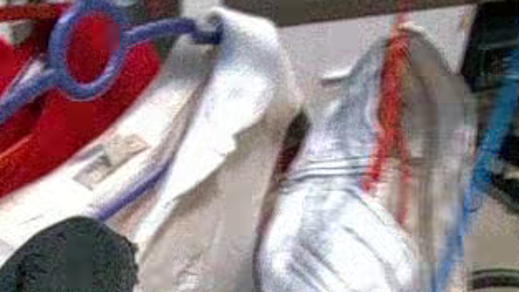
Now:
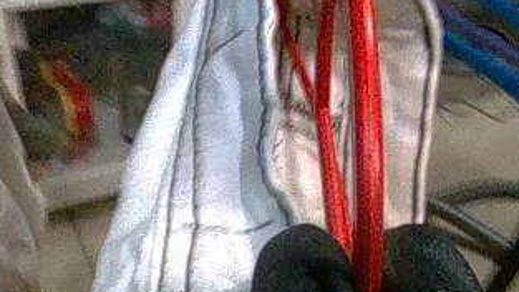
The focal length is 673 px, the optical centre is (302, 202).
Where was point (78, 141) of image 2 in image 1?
hidden
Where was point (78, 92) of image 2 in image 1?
hidden
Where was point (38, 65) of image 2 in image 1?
hidden
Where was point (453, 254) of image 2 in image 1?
on the gripper
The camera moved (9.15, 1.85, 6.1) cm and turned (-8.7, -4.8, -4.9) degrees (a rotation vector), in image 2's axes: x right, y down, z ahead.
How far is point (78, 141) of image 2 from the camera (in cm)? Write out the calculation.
In image 1: hidden, so can't triangulate
Depth by eye ≈ 107.0 cm
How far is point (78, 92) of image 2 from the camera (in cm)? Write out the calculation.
In image 1: hidden, so can't triangulate
Depth by eye ≈ 100.7 cm
